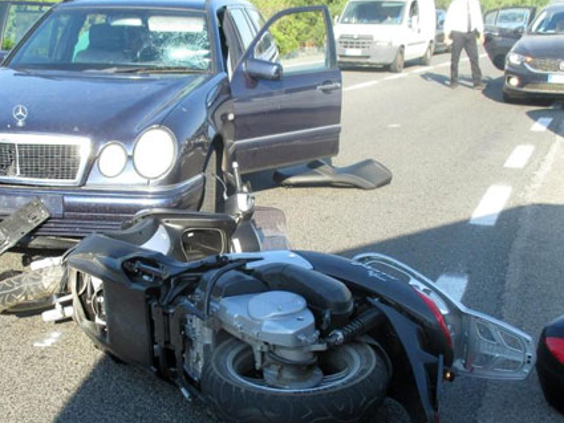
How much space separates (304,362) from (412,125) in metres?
9.44

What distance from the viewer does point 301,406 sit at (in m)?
2.75

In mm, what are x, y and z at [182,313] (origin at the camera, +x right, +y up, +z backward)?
(-352, -362, -3090)

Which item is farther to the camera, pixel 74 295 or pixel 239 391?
pixel 74 295

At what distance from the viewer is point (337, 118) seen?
7.41 m

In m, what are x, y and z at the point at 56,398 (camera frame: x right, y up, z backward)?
(-0.89, -0.74, -3.43)

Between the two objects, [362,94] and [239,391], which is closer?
[239,391]

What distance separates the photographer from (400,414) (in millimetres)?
3342

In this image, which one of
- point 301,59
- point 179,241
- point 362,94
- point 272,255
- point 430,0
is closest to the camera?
point 272,255

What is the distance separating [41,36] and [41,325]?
2.90m

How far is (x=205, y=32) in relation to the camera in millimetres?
6194

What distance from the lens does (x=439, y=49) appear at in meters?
32.1

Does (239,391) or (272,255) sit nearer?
(239,391)

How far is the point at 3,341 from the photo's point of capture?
3.99 m

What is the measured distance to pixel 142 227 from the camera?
3862mm

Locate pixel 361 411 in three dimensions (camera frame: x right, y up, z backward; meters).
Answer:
(0.26, -0.65, -2.84)

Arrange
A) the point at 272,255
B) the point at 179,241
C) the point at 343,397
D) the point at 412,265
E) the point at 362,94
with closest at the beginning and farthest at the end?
the point at 343,397 → the point at 272,255 → the point at 179,241 → the point at 412,265 → the point at 362,94

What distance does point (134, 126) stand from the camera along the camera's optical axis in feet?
15.8

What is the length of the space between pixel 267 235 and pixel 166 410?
1866 mm

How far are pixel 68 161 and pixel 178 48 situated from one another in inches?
65.9

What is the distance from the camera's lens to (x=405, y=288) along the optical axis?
317 cm

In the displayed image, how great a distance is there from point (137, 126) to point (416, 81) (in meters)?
15.1

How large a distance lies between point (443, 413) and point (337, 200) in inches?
154
